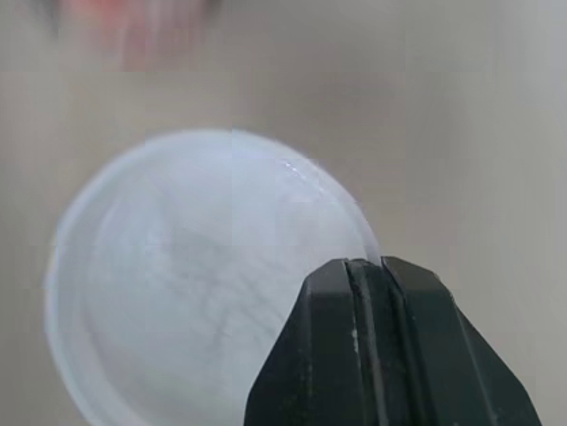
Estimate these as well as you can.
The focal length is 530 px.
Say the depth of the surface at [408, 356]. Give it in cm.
6.3 cm.
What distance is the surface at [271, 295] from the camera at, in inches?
Depth: 4.5 in.
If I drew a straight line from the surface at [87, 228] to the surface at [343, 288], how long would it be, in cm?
Straight line: 6.2 cm.
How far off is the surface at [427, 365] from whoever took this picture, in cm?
Looks like 6.0 cm.
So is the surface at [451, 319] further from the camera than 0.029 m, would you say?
yes
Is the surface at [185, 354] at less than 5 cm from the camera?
no
